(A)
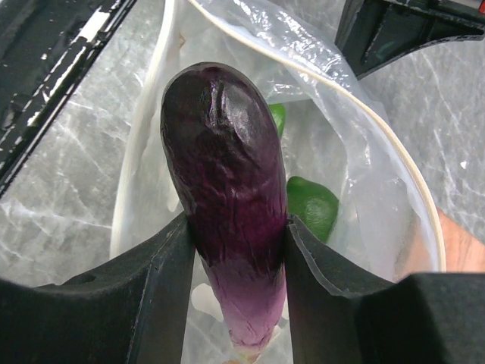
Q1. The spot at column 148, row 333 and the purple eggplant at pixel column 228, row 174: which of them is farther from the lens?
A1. the purple eggplant at pixel column 228, row 174

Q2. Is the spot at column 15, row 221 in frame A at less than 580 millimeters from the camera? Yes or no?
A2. yes

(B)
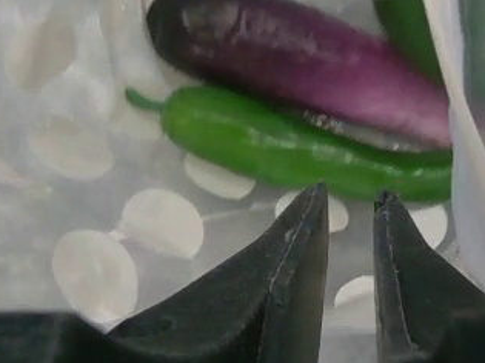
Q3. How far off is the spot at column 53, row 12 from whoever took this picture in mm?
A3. 314 millimeters

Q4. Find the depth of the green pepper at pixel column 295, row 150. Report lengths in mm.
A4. 266 millimeters

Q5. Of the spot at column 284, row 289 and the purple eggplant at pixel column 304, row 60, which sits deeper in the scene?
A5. the purple eggplant at pixel column 304, row 60

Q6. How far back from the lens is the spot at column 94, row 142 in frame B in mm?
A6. 312 millimeters

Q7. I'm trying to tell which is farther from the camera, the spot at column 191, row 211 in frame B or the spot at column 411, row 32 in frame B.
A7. the spot at column 191, row 211 in frame B

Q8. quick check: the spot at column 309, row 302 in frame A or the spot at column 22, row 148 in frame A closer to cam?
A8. the spot at column 309, row 302 in frame A

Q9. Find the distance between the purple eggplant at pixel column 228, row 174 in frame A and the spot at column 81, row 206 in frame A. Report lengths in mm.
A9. 196 millimeters

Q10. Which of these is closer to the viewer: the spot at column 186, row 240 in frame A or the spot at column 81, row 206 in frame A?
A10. the spot at column 186, row 240 in frame A

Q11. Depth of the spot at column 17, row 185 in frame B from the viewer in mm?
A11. 319 millimeters

